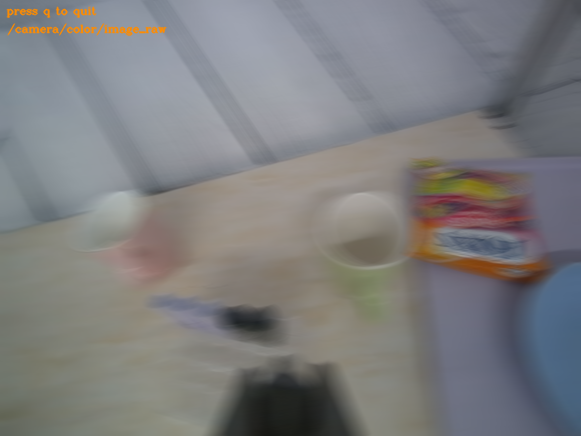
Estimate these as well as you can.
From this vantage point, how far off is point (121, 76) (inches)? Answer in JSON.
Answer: {"answer_in": 13.5}
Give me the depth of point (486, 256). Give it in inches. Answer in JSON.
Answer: {"answer_in": 11.0}
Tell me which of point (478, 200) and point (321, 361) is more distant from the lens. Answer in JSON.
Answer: {"answer": "point (478, 200)"}
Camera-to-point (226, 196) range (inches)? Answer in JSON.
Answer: {"answer_in": 16.7}
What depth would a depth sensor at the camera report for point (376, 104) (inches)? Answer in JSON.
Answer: {"answer_in": 17.2}
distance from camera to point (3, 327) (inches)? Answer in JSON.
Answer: {"answer_in": 13.6}
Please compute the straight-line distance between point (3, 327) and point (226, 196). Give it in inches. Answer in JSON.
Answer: {"answer_in": 15.2}
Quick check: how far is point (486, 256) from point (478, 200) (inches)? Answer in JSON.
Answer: {"answer_in": 2.7}
